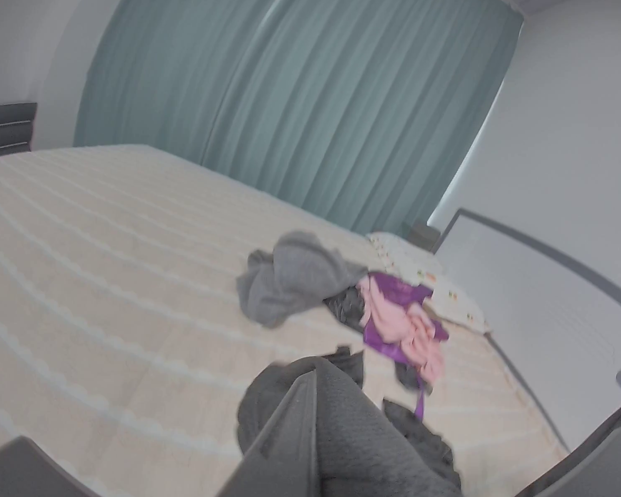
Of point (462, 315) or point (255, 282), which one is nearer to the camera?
point (255, 282)

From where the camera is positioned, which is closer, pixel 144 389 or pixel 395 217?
pixel 144 389

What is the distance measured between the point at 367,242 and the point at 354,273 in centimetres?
70.9

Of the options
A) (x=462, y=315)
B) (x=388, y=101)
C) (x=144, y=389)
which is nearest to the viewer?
(x=144, y=389)

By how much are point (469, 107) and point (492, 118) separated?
0.185 metres

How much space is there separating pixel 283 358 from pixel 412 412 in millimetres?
214

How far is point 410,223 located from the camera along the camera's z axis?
1606 mm

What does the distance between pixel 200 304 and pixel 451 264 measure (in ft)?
3.968

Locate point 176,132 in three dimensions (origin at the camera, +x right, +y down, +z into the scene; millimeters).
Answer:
(-1017, -891, 1401)

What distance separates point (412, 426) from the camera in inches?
8.96

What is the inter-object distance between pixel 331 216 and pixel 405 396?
4.535 ft

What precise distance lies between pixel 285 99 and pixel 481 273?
5.065 feet

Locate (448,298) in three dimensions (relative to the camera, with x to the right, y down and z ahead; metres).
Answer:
(0.494, 0.174, 0.675)

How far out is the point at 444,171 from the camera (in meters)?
1.409

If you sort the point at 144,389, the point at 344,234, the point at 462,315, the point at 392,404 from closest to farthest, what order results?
the point at 144,389, the point at 392,404, the point at 462,315, the point at 344,234

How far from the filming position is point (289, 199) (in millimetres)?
1560

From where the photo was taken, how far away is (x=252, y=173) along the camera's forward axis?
150.1cm

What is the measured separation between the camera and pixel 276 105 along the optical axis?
1317mm

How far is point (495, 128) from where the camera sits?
1073 millimetres

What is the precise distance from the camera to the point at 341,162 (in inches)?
56.65

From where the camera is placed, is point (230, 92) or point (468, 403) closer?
point (468, 403)

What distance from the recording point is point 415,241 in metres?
1.414

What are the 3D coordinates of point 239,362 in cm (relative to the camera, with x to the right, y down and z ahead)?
(-9.4, 14.6, 25.1)
